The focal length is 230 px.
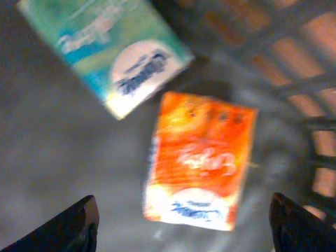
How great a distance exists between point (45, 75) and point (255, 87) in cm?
13.1

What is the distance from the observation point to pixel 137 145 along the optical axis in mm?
148

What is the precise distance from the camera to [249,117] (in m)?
0.13

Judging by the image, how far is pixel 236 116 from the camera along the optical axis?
126 mm

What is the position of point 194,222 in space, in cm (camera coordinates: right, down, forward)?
(1.5, 5.5, 12.8)

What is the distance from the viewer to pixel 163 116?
12.8cm

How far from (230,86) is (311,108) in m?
0.05

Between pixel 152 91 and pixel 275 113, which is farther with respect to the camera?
pixel 275 113

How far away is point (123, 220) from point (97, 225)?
0.193ft

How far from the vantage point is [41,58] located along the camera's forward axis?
138mm

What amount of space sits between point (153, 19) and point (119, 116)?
5.2 centimetres

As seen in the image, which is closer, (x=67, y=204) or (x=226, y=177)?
(x=226, y=177)

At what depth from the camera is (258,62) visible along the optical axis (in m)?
0.13

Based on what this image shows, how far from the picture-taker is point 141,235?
155 millimetres

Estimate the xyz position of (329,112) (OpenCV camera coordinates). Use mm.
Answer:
(93, -8, 123)

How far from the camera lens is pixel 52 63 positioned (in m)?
0.14
